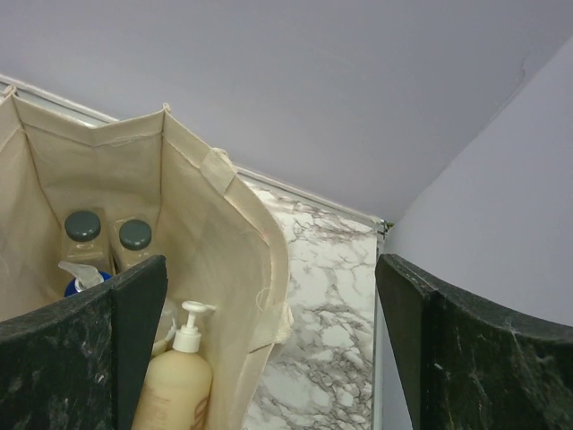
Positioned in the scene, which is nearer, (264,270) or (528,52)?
(264,270)

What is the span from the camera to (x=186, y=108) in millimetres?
690

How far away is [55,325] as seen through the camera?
0.254 ft

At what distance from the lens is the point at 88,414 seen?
3.45 inches

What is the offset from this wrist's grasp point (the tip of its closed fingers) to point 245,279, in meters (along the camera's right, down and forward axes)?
(-0.040, 0.052, 0.240)

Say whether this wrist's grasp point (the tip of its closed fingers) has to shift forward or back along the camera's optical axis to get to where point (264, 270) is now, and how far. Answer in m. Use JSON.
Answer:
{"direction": "forward", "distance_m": 0.197}

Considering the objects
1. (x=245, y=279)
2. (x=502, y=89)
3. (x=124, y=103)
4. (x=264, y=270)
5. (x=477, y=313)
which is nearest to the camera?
(x=477, y=313)

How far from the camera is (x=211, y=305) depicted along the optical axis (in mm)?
458

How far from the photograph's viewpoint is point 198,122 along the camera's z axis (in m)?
0.710

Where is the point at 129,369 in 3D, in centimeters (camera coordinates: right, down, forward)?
(-5.0, 4.8, 11.0)

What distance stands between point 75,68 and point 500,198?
77.8cm

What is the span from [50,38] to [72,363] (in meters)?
0.753

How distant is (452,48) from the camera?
1.710 ft

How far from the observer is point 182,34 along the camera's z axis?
57.8 cm

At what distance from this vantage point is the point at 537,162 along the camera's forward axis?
467 millimetres

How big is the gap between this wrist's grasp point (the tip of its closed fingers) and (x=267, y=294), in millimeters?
173

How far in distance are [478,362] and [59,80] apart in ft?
2.786

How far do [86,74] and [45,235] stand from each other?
0.408 meters

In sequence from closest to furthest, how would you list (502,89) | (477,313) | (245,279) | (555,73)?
(477,313) < (245,279) < (555,73) < (502,89)

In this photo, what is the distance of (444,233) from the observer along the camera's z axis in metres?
0.622

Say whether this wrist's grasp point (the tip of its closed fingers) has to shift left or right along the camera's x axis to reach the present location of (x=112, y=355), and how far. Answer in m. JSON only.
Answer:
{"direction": "left", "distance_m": 0.044}

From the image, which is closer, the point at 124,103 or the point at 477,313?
the point at 477,313

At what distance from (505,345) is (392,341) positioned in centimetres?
7.0

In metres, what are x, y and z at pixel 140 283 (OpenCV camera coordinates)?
(-0.051, 0.023, 0.120)

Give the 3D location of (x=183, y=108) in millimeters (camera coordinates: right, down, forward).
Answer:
(-207, -212, 692)

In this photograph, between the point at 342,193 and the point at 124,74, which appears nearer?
the point at 124,74
